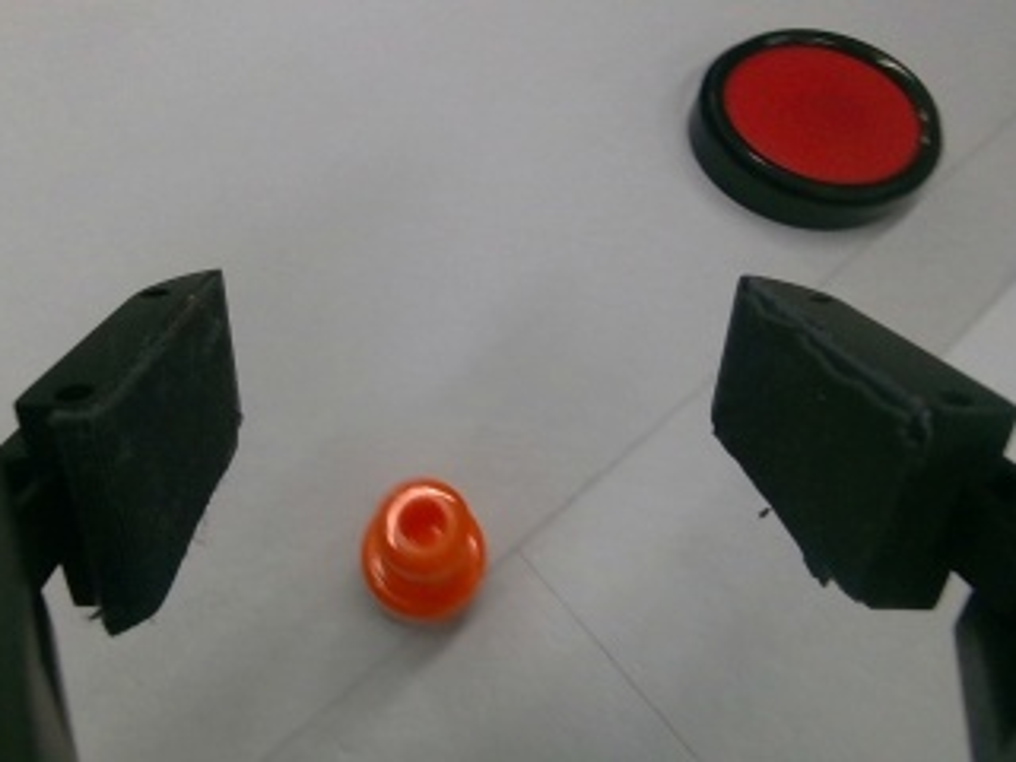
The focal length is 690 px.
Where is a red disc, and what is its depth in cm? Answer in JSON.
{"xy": [820, 115], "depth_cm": 19.7}
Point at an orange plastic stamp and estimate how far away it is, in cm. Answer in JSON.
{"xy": [423, 547], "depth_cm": 12.2}
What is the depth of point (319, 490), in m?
0.161
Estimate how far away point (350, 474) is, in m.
0.163
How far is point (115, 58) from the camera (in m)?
0.222
